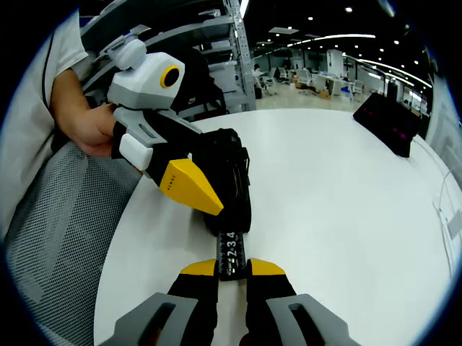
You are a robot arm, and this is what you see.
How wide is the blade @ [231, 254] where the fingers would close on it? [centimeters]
2.3 cm
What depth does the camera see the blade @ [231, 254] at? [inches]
4.5 in
